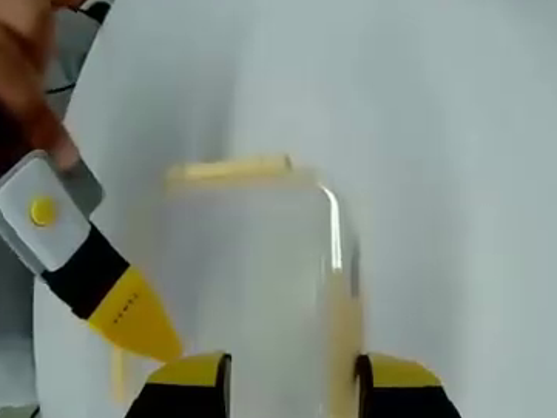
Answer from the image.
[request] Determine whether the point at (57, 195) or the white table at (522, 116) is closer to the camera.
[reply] The point at (57, 195).
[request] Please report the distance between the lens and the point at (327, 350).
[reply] 18.3 cm.
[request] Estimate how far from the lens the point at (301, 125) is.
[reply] 22.7 cm.
